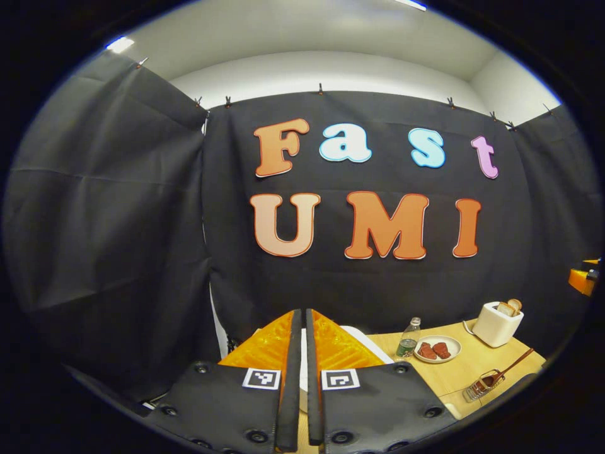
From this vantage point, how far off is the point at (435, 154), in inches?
29.4 inches.
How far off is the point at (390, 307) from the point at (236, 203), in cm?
93.9 centimetres.
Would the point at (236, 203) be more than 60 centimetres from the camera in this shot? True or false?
True.
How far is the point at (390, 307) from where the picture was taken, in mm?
791 millimetres.
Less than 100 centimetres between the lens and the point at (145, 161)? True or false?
True.
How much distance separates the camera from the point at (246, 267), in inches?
39.0 inches.
